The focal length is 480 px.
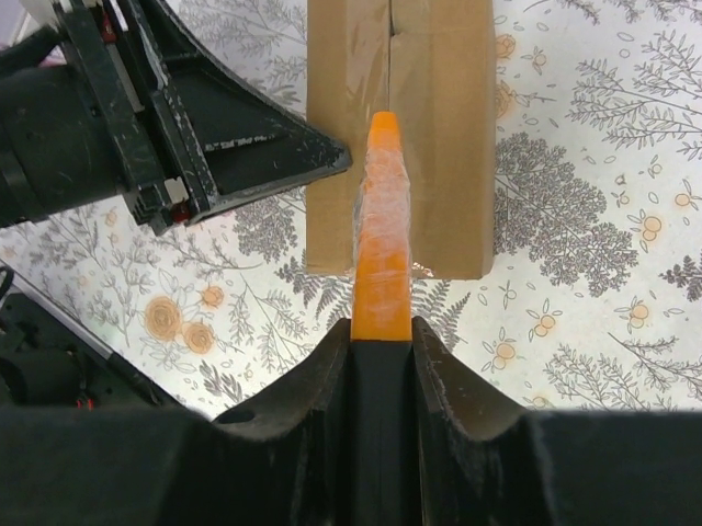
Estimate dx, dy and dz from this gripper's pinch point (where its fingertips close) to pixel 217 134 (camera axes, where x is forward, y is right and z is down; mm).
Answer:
(68, -69, -78)

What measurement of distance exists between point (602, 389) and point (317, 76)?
27.7 centimetres

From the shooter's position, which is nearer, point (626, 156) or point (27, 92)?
point (27, 92)

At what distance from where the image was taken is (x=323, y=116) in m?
0.255

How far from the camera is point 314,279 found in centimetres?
38.8

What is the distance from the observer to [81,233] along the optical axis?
46.6 centimetres

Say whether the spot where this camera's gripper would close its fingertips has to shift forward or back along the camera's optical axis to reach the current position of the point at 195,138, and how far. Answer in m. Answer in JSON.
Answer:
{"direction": "forward", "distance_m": 0.049}

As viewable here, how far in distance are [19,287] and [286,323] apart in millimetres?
295

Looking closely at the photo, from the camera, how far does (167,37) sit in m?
0.203

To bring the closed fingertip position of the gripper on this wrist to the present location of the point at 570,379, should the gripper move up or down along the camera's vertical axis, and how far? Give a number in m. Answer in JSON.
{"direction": "down", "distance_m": 0.063}

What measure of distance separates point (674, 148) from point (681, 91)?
3.8 cm

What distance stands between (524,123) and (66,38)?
276 millimetres

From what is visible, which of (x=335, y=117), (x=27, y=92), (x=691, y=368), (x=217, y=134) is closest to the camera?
(x=27, y=92)

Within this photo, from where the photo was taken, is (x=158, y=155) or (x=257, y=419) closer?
(x=257, y=419)

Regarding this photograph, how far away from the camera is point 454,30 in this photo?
230mm

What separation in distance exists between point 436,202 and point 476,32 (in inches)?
3.35

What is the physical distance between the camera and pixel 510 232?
13.31 inches

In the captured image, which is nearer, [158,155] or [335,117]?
[158,155]

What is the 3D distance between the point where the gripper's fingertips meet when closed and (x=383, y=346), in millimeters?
32

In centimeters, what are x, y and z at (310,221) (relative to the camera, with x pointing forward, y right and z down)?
(26.0, -2.1, -2.2)

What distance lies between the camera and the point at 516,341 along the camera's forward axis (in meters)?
0.337

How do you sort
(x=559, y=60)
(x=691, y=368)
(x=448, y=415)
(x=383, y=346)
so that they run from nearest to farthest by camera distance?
(x=448, y=415), (x=383, y=346), (x=691, y=368), (x=559, y=60)

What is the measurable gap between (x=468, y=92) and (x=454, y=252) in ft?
0.258

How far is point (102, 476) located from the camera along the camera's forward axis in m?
0.031

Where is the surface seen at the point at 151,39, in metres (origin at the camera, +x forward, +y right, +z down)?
(0.192, -0.078, -0.088)

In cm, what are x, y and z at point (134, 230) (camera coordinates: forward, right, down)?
(44.5, -19.7, -2.9)

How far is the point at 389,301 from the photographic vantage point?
0.123 metres
